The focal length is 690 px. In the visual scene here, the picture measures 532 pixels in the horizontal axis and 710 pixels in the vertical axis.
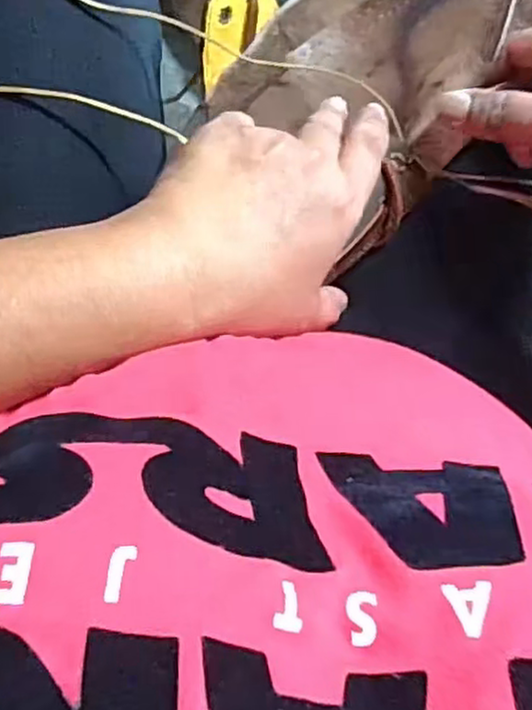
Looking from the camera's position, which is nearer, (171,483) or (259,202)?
(171,483)

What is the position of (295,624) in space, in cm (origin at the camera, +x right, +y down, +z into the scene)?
(0.5, 6.1, 17.1)

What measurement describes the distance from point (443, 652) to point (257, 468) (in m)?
0.07

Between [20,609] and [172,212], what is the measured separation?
0.16 metres

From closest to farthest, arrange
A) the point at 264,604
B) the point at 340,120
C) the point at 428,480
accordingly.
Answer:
the point at 264,604 < the point at 428,480 < the point at 340,120

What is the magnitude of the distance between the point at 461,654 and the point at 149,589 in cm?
7.4

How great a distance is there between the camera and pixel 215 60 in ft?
1.17

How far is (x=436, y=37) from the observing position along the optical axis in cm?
34.3

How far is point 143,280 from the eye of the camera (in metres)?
0.25

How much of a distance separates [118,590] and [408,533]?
0.272ft

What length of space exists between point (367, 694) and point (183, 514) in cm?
5.7

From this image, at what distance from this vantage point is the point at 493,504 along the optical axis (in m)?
0.21

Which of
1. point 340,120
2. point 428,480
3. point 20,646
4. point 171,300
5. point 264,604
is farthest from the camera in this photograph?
point 340,120

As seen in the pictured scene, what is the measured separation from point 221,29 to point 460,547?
27.8 cm

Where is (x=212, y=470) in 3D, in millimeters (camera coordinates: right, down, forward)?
(-16, 31, 200)

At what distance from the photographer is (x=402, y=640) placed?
18.0 cm

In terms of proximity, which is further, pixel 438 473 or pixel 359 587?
pixel 438 473

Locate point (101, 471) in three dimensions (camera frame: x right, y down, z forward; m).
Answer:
(-0.043, 0.029, 0.181)

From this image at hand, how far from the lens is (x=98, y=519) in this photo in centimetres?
16.6

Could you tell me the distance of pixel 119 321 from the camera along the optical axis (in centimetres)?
24.7

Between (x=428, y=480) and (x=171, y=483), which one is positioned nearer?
(x=171, y=483)

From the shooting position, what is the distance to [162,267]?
253 mm

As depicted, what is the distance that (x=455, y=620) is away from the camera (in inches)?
7.13
